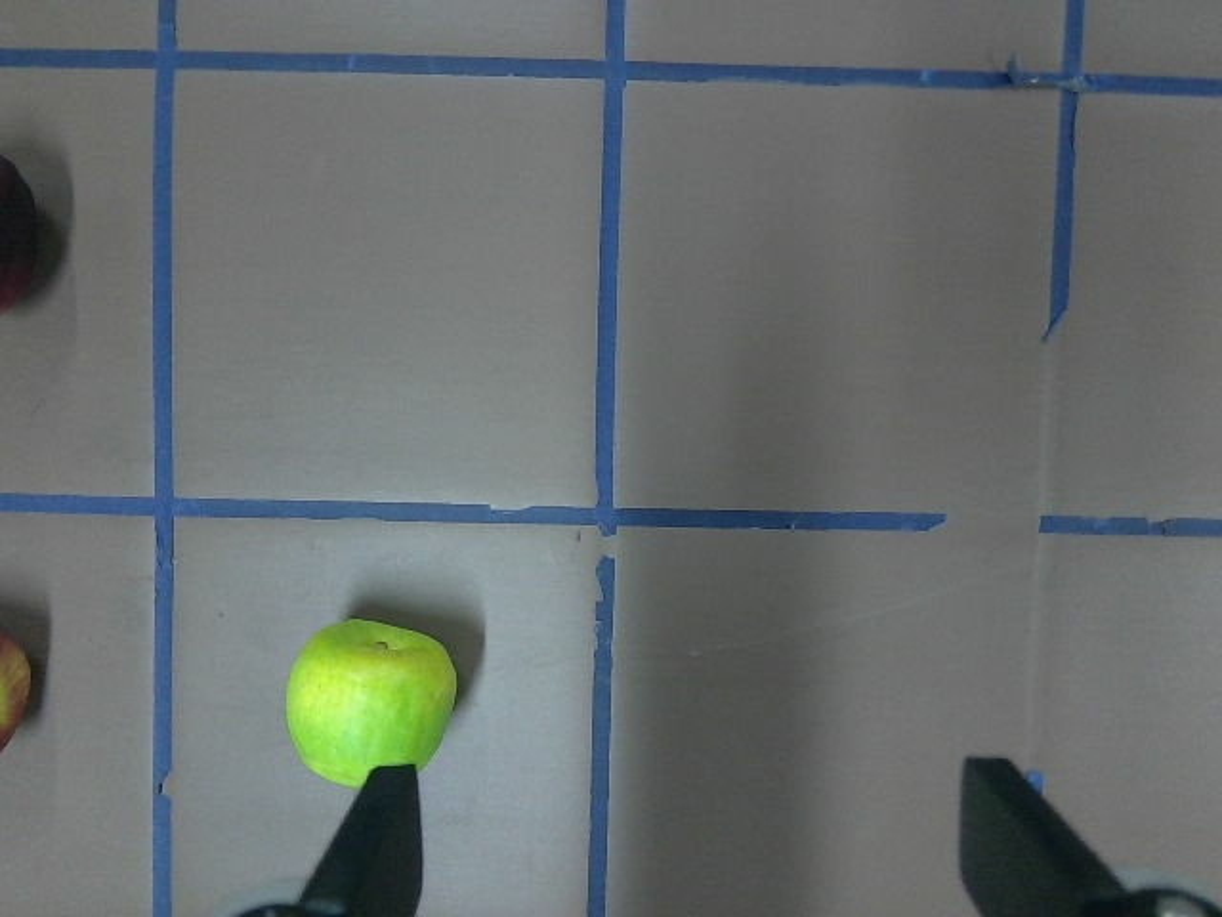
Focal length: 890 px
To fit around the green apple @ (371,686), the fingers should spread 7.9 centimeters.
Relative to the camera, the red apple @ (20,218) sits at a depth of 45.0 centimeters.
